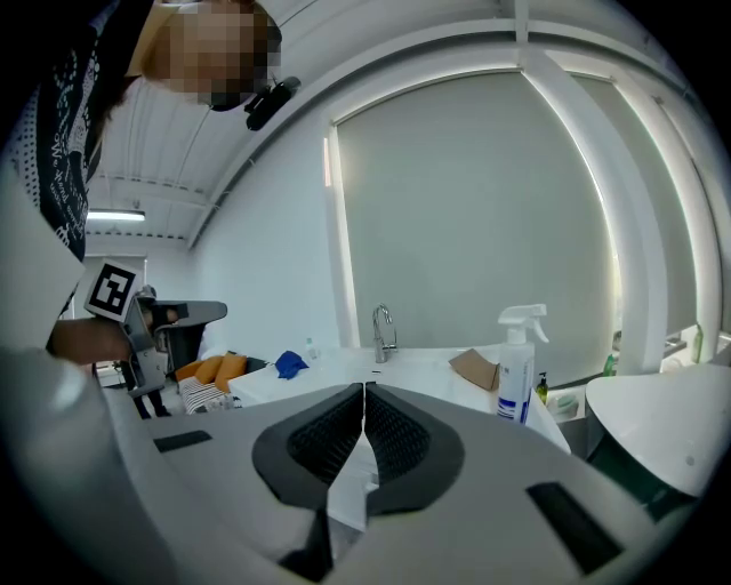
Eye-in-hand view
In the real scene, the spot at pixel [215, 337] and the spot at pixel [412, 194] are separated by 116.8 inches, point to point.
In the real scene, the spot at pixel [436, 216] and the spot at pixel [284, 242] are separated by 38.6 inches, point to point.
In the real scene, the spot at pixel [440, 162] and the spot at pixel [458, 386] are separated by 42.5 inches, point to point.
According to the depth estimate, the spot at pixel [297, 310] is 41.5 inches from the camera.
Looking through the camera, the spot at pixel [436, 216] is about 31.6 inches away.
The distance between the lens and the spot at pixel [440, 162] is 30.0 inches.
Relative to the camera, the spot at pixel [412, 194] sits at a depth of 33.5 inches.
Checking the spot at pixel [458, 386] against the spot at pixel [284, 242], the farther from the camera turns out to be the spot at pixel [284, 242].
